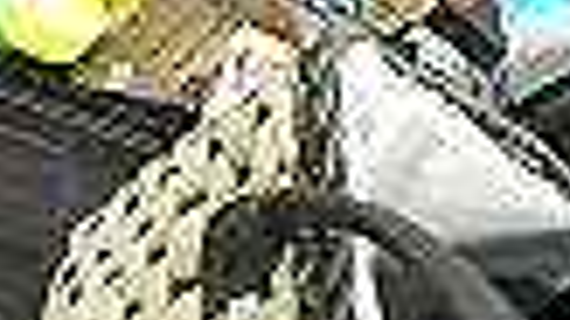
Tell me the distance from the viewpoint to the surface at x=212, y=80.
approx. 1.037 metres
What is the distance between the camera and the surface at x=114, y=156?
approx. 0.943 metres
Tell me how far into the scene the surface at x=45, y=121 sits, measured from the camera.
approx. 0.903 metres
How far does the camera sit from the surface at x=128, y=163?
approx. 0.954 metres
From where this photo was taken, how far away is the surface at x=114, y=135?
approx. 0.961 metres
The surface at x=52, y=191 or the surface at x=281, y=45: which one is farther away from the camera?
the surface at x=281, y=45
The surface at x=45, y=121 is how far from the surface at x=212, y=80?
approx. 0.254 metres
Find the distance between the surface at x=128, y=163 and the surface at x=52, y=191.
approx. 0.125 metres
